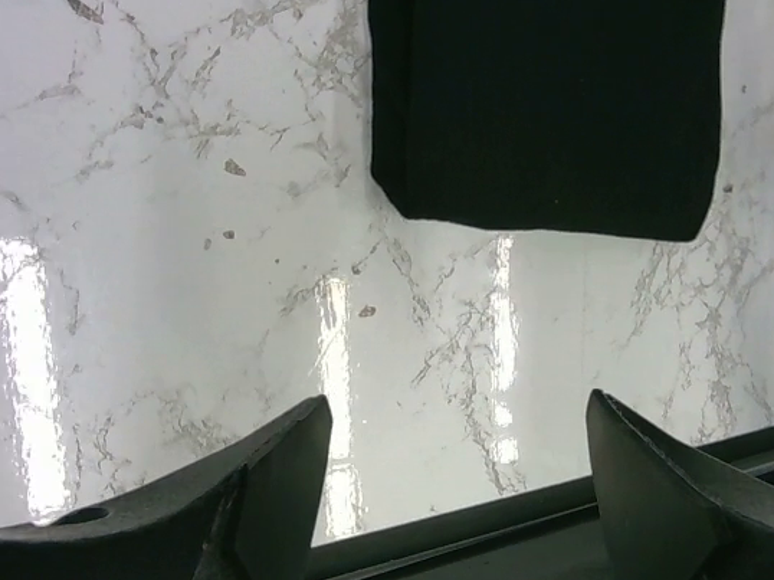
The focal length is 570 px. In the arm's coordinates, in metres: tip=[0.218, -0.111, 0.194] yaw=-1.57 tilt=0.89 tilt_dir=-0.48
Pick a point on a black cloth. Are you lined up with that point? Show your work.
Black cloth: pixel (556, 108)
Going straight down, the gripper lands at: (292, 334)
Offset right in the picture: about 0.166 m
Offset up in the picture: about 0.137 m
Picture right, in the arm's axes = (cos(yaw), sin(yaw)) = (cos(-1.57), sin(-1.57)) = (0.001, -1.000)
Picture up, in the arm's axes = (-sin(yaw), cos(yaw)) = (1.000, 0.001)
Move = offset right * picture right + offset up * picture up = 0.166 * (0.001, -1.000) + 0.137 * (1.000, 0.001) = (0.137, -0.166) m
Target = tip + move = (0.218, -0.111) + (0.137, -0.166) = (0.355, -0.277) m
Distance to move = sqrt(0.137^2 + (-0.166)^2) = 0.215 m
Lined up (within 0.02 m)? 0.215 >= 0.02, so no
